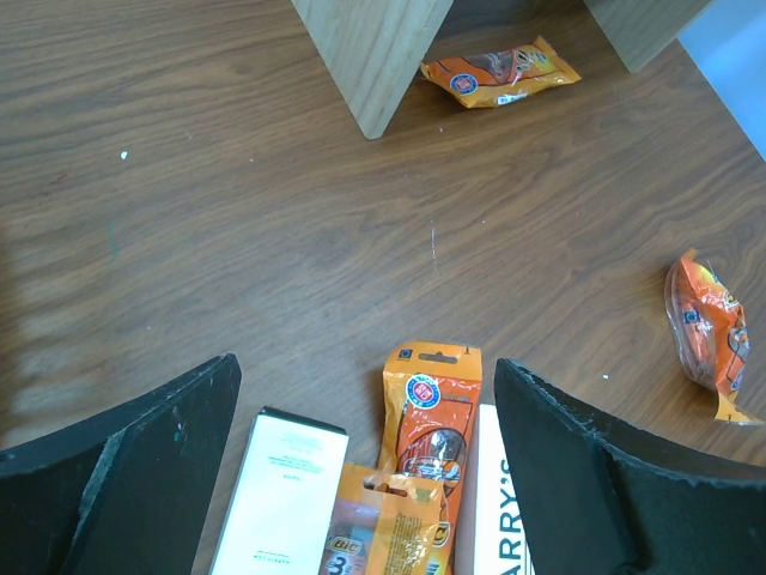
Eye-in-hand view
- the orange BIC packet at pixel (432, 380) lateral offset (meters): 0.038 right
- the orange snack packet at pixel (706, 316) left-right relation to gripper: right
